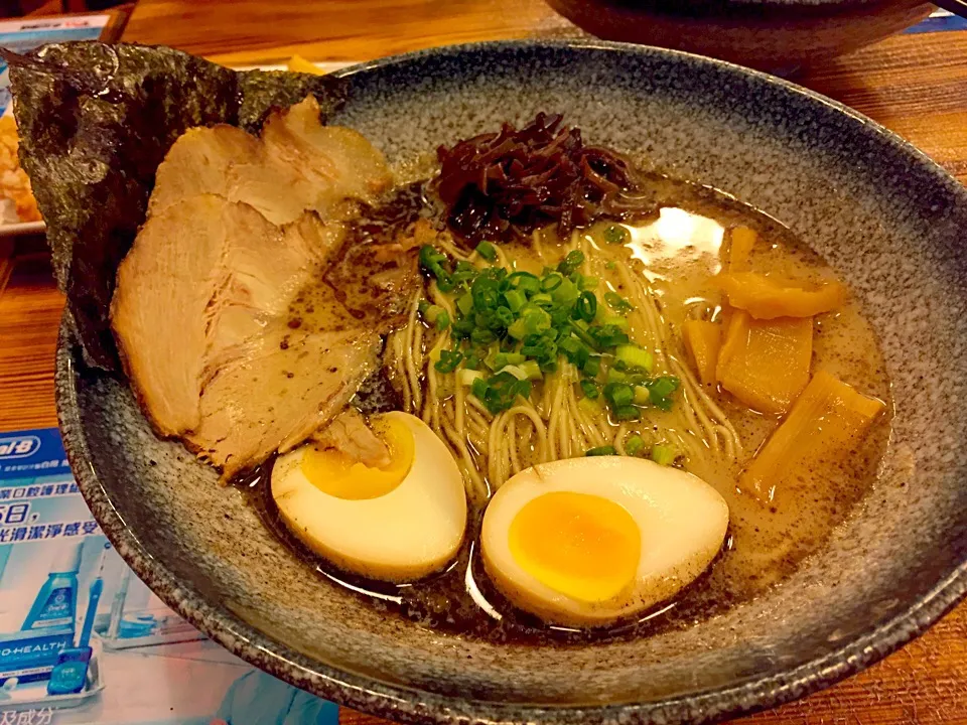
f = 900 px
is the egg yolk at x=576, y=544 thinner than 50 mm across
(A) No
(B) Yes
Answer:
(B) Yes
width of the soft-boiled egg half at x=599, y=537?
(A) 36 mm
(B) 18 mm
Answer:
(A) 36 mm
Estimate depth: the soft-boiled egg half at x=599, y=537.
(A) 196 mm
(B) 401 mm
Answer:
(A) 196 mm
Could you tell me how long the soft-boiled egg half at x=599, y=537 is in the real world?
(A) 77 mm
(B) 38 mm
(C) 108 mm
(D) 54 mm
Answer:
(D) 54 mm
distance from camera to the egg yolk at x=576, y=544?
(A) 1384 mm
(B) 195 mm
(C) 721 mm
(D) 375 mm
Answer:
(B) 195 mm
